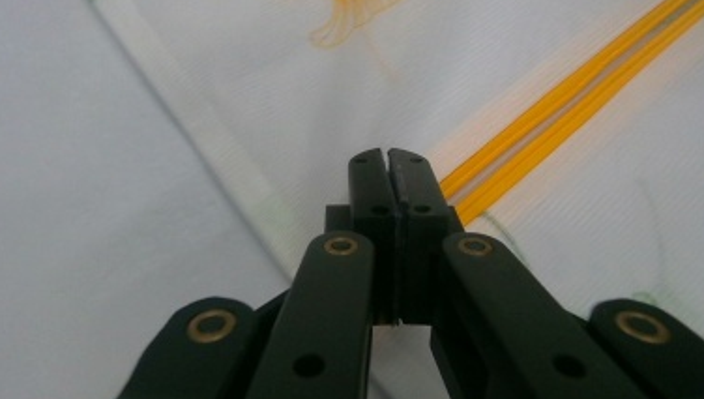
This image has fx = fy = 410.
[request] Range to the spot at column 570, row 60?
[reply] 125 mm.
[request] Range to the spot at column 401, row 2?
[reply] 131 mm.
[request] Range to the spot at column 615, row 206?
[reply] 112 mm.
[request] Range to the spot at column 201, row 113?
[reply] 119 mm.
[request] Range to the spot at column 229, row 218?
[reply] 111 mm.
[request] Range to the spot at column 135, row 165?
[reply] 115 mm.
